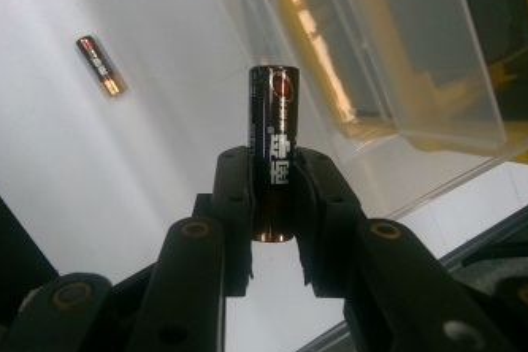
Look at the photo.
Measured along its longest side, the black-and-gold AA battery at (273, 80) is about 5 cm.
